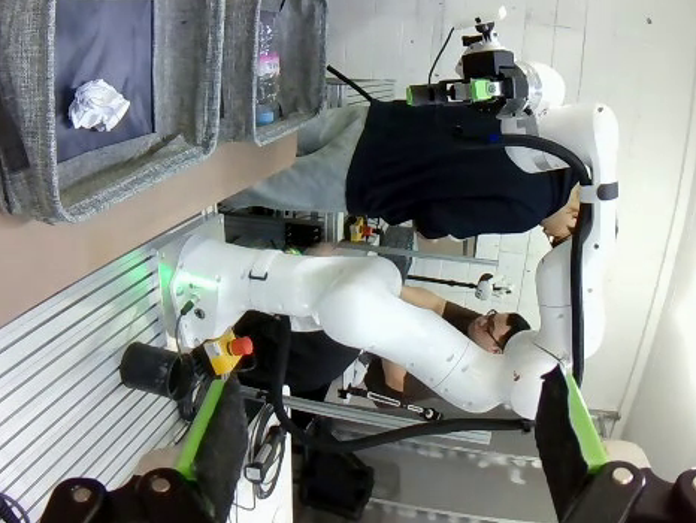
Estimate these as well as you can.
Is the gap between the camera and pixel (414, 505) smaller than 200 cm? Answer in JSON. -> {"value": false}
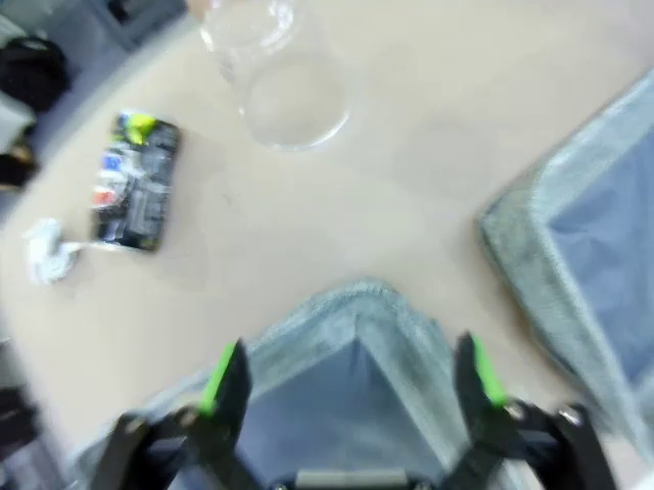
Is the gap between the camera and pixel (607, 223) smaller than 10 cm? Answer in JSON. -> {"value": false}
